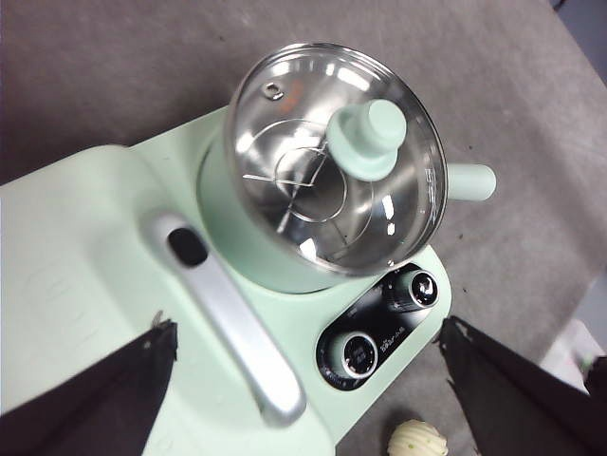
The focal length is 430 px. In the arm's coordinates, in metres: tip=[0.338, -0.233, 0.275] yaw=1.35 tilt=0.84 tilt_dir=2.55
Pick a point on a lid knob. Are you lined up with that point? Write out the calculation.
Lid knob: pixel (365, 133)
Spot straight below the gripper: (213, 376)
Gap right in the image: about 0.056 m
Gap up in the image: about 0.122 m
Image right, in the arm's axes = (cos(yaw), sin(yaw)) = (cos(1.35), sin(1.35)) = (0.219, 0.976)
Image up, in the arm's axes = (-sin(yaw), cos(yaw)) = (-0.976, 0.219)
Move = gap right * image right + gap up * image up = 0.056 * (0.219, 0.976) + 0.122 * (-0.976, 0.219) = (-0.107, 0.081) m
Goal = tip + move = (0.338, -0.233) + (-0.107, 0.081) = (0.231, -0.152) m
Length of the move = sqrt((-0.107)^2 + 0.081^2) = 0.134 m
Lined up (within 0.02 m)? 0.134 >= 0.02, so no
